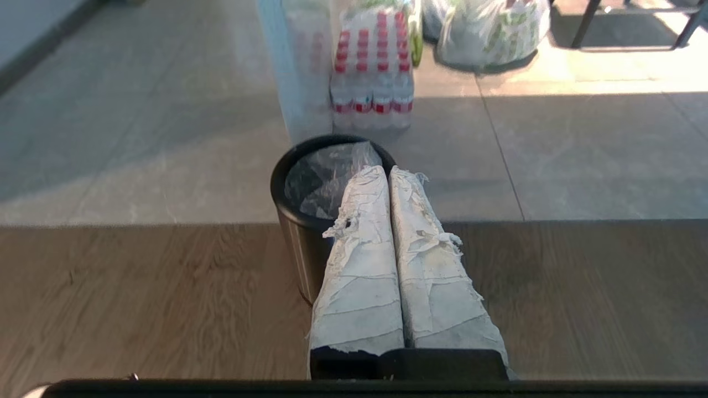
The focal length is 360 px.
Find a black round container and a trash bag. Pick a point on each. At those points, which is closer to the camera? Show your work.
Black round container: at (303, 227), depth ~ 52.5 cm
Trash bag: at (495, 29), depth ~ 124.7 cm
Comparison: 52.5 < 124.7
Closer to the camera: black round container
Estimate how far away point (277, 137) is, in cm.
116.3
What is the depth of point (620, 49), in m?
1.440
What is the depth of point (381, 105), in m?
1.099
